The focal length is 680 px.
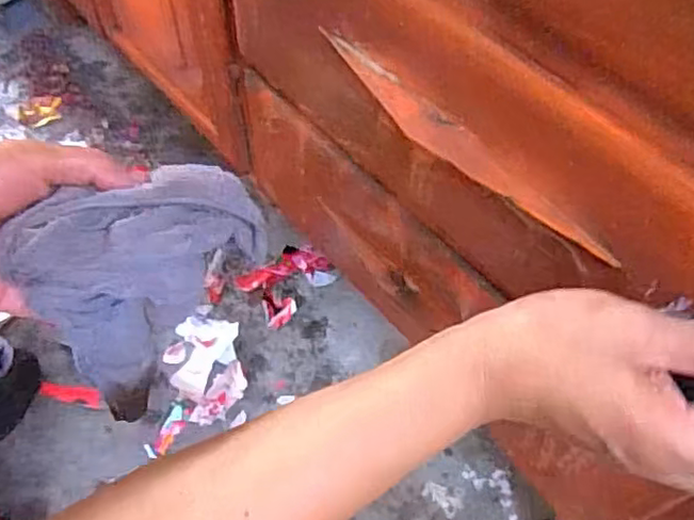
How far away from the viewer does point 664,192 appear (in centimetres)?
31.2

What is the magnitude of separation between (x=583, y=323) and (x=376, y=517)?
512 millimetres

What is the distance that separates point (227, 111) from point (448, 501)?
471 mm

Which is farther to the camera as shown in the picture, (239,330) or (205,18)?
(239,330)

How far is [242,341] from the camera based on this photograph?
2.778ft

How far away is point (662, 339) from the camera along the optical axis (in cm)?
29.0

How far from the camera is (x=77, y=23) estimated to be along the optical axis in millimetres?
1080

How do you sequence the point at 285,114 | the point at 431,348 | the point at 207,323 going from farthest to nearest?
1. the point at 207,323
2. the point at 285,114
3. the point at 431,348

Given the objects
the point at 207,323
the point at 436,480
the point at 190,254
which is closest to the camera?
the point at 190,254

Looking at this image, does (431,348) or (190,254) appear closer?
(431,348)

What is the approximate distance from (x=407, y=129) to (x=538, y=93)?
88 mm

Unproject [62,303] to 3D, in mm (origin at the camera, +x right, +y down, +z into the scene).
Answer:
(-143, 22, 335)

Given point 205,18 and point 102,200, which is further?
point 205,18

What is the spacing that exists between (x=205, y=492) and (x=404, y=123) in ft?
0.759

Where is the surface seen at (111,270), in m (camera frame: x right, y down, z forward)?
(-0.117, 0.005, 0.332)

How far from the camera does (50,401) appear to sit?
778 mm

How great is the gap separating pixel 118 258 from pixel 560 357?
0.210 m

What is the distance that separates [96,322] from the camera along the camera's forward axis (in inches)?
14.03

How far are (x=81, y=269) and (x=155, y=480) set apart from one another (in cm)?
10.6

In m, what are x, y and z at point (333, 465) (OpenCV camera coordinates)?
(-0.006, 0.088, 0.292)

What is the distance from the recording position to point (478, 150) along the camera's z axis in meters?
0.385

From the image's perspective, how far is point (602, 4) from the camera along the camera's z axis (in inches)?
11.14

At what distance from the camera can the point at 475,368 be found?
0.971 feet
